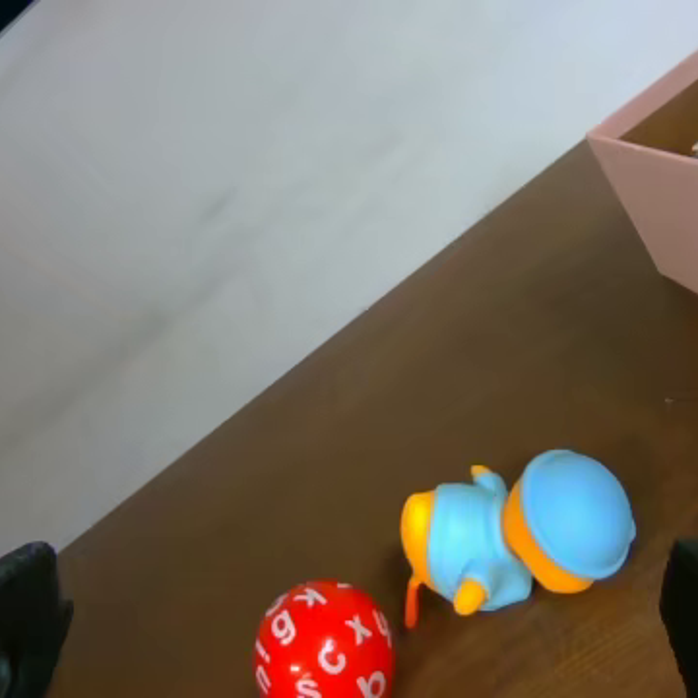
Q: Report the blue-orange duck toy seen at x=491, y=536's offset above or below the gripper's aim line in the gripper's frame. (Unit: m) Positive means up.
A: -0.123
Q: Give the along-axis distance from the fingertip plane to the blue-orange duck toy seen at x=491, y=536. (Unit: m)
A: 0.142
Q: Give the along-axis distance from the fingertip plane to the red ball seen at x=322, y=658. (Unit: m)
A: 0.107
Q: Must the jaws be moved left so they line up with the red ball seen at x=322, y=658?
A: Yes
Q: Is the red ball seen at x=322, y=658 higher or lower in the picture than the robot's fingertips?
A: Lower
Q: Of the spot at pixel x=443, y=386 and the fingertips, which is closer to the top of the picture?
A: The spot at pixel x=443, y=386
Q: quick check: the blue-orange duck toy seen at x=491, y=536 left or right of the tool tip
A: right
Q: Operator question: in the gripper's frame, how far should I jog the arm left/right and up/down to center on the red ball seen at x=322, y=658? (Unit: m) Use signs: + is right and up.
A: [-0.019, -0.158]
